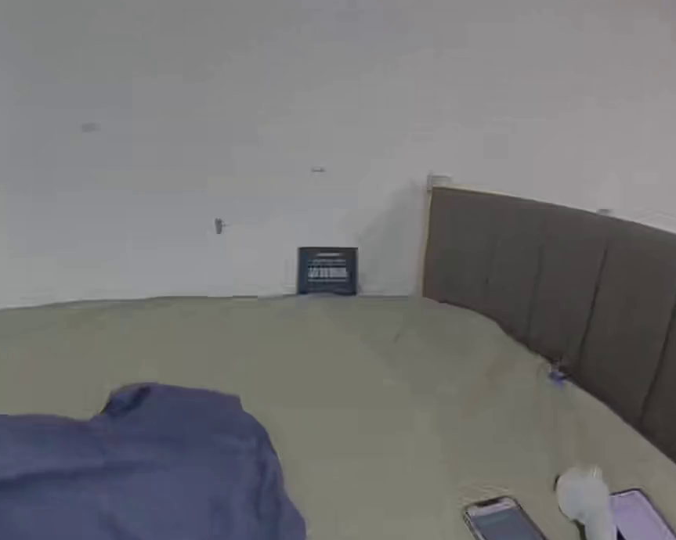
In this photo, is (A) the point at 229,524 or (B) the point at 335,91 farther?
(B) the point at 335,91

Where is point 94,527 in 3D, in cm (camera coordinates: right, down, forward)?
(-21.5, 23.5, 31.5)

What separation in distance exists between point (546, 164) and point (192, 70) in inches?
46.37

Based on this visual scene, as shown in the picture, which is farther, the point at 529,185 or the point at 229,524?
the point at 529,185

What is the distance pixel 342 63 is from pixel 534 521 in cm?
115.9

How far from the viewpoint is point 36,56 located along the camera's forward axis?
911 mm

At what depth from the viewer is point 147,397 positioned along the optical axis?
48.8cm

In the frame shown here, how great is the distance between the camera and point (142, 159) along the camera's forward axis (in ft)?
3.497

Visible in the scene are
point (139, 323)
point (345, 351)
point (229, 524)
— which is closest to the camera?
point (229, 524)

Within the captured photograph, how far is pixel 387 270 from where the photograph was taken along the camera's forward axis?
4.459ft

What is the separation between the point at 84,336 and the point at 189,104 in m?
0.661

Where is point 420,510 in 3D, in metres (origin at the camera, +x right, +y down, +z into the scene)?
(0.098, 0.240, 0.416)

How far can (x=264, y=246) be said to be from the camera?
4.008ft

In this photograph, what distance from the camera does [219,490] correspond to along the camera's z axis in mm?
397

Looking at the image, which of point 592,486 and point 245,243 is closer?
point 592,486

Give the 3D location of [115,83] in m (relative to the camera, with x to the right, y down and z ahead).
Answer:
(-0.531, -0.511, 1.003)

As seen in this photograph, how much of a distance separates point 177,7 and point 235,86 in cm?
27.2

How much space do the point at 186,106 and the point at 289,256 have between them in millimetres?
495

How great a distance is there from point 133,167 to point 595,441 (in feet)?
3.733

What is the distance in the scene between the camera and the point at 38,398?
0.513m

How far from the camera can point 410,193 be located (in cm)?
133.8

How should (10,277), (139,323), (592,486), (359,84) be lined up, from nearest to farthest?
(592,486) < (139,323) < (10,277) < (359,84)

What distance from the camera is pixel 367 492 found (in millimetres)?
435
